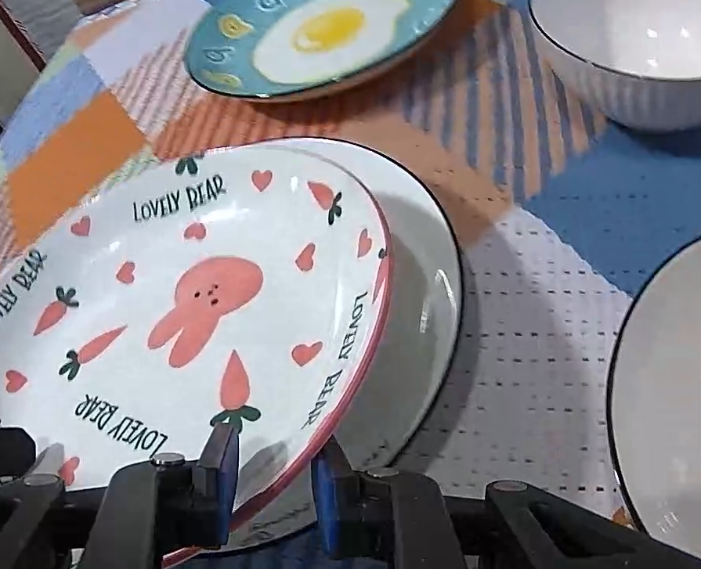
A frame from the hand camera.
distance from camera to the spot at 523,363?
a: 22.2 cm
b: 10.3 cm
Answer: a: 22.2 cm
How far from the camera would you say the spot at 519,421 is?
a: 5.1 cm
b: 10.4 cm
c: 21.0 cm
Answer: c: 21.0 cm
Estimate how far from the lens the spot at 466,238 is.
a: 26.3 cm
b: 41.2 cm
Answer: a: 26.3 cm
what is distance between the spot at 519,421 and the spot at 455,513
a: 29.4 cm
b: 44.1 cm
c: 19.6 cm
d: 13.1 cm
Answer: d: 13.1 cm
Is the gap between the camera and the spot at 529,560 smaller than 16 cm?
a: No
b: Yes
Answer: b: Yes
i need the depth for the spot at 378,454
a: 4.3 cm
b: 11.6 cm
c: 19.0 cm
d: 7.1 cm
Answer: c: 19.0 cm
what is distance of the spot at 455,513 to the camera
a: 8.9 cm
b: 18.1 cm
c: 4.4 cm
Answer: a: 8.9 cm
